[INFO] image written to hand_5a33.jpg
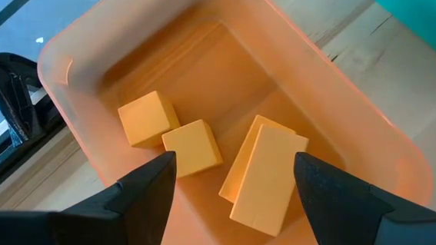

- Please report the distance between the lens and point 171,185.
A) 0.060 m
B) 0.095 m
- B) 0.095 m
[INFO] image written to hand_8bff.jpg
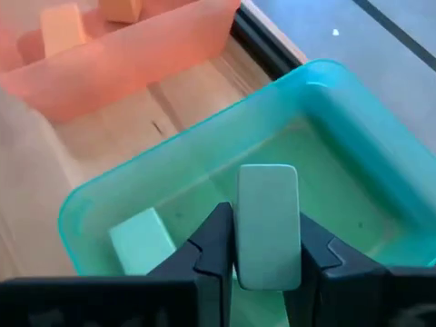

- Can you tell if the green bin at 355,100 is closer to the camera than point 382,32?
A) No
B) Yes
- B) Yes
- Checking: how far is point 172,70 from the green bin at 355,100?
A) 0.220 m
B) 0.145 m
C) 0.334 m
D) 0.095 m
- B) 0.145 m
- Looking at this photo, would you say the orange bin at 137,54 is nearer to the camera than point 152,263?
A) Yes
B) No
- B) No
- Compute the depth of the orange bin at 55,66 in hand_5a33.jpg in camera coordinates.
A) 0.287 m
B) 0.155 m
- B) 0.155 m
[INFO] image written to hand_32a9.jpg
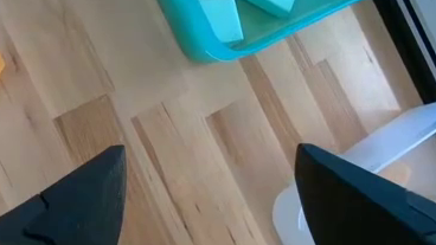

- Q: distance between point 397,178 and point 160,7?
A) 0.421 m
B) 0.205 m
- B) 0.205 m
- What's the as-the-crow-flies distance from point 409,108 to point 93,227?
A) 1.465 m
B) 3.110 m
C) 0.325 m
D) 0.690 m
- C) 0.325 m
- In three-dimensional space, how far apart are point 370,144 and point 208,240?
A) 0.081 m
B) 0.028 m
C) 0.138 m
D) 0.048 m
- C) 0.138 m
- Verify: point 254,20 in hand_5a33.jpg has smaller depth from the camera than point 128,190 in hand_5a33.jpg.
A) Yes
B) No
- B) No
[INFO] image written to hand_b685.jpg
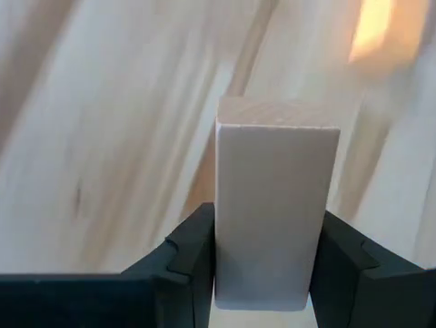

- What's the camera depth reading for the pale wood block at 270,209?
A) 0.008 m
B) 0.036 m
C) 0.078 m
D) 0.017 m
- C) 0.078 m
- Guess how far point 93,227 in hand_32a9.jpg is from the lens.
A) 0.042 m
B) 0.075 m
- B) 0.075 m
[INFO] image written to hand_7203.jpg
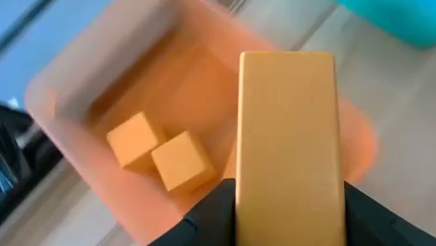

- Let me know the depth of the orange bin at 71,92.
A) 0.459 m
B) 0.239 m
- B) 0.239 m
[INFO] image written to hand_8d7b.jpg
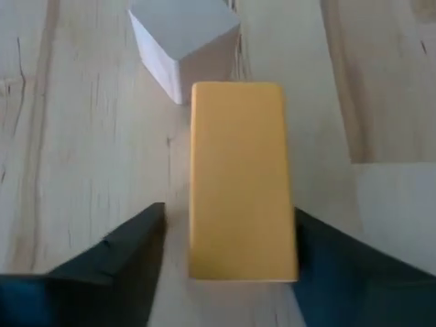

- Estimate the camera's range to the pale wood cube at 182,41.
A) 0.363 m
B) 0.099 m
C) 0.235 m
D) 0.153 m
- B) 0.099 m
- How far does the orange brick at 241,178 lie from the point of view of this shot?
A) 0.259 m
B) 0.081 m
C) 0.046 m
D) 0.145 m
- B) 0.081 m
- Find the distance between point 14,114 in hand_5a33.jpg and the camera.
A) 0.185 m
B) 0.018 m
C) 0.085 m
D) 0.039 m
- A) 0.185 m
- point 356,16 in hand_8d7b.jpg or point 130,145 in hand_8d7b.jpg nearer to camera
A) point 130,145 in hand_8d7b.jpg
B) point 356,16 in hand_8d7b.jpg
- A) point 130,145 in hand_8d7b.jpg
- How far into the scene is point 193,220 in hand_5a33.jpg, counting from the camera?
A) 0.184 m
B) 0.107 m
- A) 0.184 m
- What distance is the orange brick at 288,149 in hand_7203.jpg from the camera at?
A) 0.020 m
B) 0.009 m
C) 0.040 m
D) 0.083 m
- D) 0.083 m
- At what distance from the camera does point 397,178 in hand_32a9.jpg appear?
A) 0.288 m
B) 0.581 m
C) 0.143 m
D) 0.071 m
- A) 0.288 m
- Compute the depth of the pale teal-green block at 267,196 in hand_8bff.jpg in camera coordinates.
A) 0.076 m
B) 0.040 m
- A) 0.076 m
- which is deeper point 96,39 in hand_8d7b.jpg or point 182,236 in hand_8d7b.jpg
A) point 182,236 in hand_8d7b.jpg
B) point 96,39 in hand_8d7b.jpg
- B) point 96,39 in hand_8d7b.jpg
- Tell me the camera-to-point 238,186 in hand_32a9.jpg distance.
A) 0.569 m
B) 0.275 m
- B) 0.275 m
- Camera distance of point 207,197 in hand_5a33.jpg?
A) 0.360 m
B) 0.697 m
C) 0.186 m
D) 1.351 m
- C) 0.186 m
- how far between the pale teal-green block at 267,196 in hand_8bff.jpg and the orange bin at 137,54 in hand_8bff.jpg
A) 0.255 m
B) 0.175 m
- B) 0.175 m
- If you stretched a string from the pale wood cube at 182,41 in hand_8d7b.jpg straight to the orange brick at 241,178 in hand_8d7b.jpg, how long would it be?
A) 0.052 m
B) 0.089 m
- A) 0.052 m
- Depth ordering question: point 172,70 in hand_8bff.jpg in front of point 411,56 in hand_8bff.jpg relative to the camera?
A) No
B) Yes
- B) Yes
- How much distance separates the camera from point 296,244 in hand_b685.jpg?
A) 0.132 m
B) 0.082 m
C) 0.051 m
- B) 0.082 m
